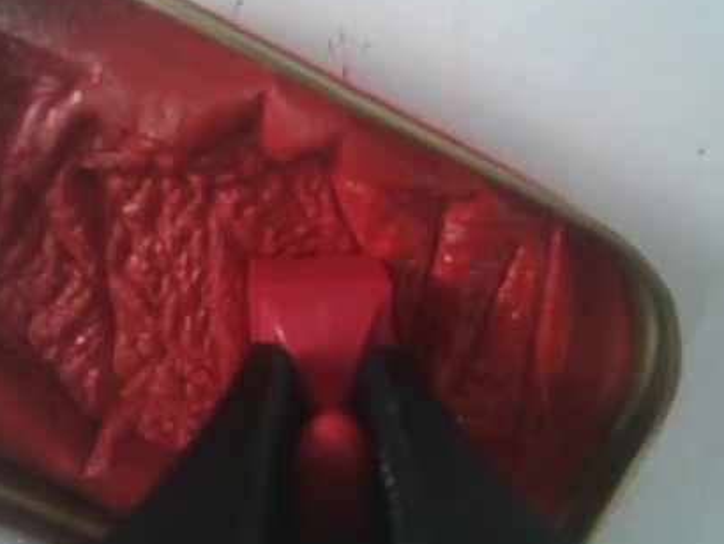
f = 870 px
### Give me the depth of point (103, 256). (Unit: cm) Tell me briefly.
12.9 cm, roughly.

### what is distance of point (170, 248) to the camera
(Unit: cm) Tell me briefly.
That's 13.0 cm.

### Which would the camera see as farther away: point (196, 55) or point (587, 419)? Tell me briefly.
Point (587, 419) is farther.

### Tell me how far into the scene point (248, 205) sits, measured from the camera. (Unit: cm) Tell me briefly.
Around 12.9 cm.

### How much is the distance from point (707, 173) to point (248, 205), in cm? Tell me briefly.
Approximately 7.4 cm.

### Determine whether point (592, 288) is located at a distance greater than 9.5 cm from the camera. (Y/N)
Y.

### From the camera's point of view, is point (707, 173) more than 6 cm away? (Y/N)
Y.

